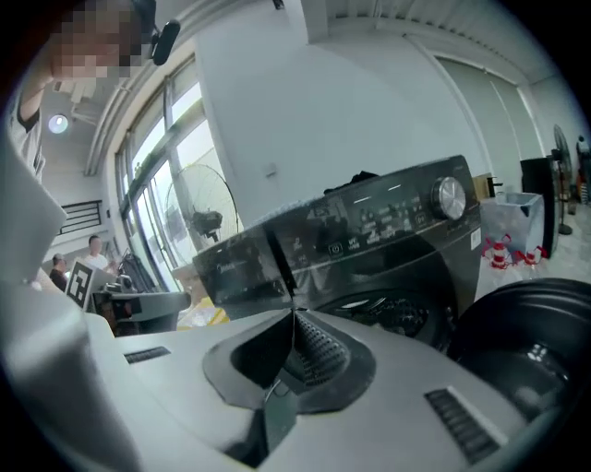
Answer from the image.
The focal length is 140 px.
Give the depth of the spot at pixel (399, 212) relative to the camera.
Roughly 16.5 cm.

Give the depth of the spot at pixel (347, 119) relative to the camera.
Roughly 75.1 cm.

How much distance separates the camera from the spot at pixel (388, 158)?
Roughly 76.8 cm.

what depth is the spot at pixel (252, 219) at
Roughly 104.3 cm.

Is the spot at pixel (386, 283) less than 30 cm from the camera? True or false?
True.

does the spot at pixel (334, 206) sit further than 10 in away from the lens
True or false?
False.

